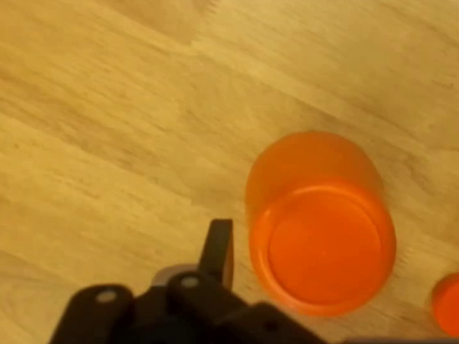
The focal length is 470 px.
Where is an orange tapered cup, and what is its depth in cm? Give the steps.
Position in the image: (322, 246)
Edges: (248, 230), (390, 217)
Apparent size = √((390 - 248)² + (230 - 217)²) = 143 px
Real size ≈ 5.4 cm
Depth = focal length × real size / apparent size = 470 × 5.4 / 143 = 17.7 cm
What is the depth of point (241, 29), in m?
0.244
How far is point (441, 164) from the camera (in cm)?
25.2
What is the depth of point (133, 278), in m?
0.275
